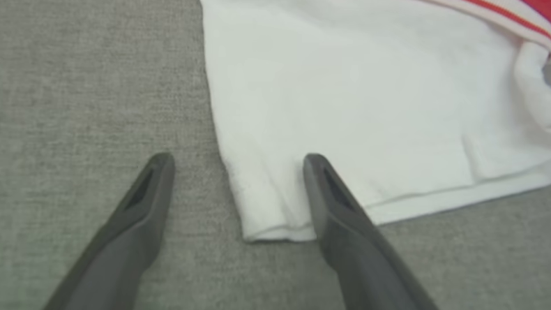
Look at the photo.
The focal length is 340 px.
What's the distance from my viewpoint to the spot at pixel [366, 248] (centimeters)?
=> 7.5 centimeters
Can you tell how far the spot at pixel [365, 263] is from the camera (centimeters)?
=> 7.3 centimeters
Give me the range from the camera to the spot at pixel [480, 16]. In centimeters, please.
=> 14.3 centimeters
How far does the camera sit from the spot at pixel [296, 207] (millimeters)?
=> 101 millimeters
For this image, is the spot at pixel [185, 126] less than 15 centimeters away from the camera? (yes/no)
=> Yes
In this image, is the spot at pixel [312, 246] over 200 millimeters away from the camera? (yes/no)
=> No
